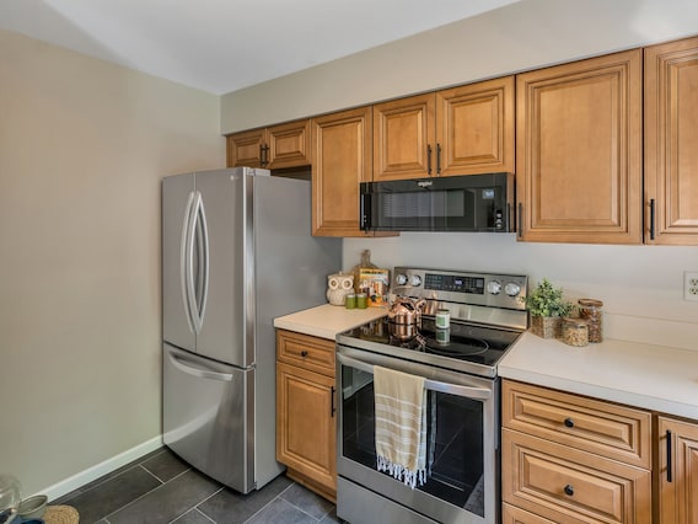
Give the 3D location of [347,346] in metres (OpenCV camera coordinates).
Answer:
(-0.01, 0.39, 1.81)

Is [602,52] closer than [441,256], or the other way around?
[602,52]

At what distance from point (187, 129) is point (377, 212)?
147cm

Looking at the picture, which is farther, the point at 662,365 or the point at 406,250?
the point at 406,250

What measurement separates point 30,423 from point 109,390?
370 millimetres

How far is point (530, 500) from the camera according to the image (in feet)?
4.65

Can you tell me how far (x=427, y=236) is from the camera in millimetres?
2271

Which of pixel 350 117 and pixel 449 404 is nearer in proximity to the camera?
pixel 449 404

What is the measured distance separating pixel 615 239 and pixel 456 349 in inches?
29.7

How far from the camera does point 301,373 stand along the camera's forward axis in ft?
6.67

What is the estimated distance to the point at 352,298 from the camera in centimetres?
235

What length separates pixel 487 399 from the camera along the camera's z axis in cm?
144

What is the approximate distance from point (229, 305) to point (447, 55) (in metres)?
1.62

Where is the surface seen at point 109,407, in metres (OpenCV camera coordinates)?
(-1.37, 0.83, 2.25)

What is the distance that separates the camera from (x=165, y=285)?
2386mm

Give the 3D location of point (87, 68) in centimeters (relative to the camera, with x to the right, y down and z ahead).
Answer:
(-139, -103, 210)

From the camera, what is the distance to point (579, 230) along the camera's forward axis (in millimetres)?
1574

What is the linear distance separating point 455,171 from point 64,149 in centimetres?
198

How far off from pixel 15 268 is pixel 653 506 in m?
2.74

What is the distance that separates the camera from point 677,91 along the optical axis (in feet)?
4.52

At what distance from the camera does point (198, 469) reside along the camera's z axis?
2.24 meters
